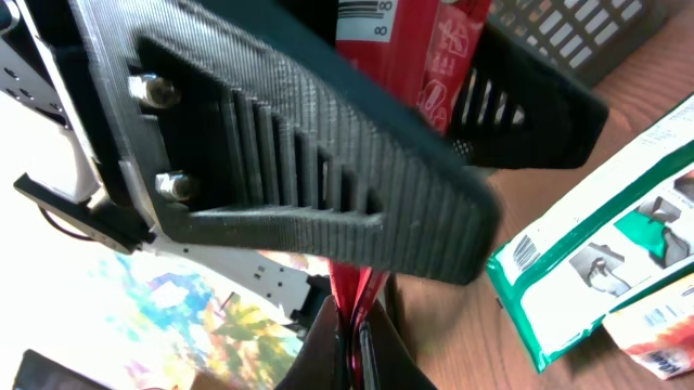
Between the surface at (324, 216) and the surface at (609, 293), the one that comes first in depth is the surface at (324, 216).
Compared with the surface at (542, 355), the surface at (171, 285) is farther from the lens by 1.019 metres.
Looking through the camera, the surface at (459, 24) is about 0.066 metres away.
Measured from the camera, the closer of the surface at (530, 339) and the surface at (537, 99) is the surface at (537, 99).
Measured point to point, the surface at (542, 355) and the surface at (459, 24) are 0.324 metres apart.
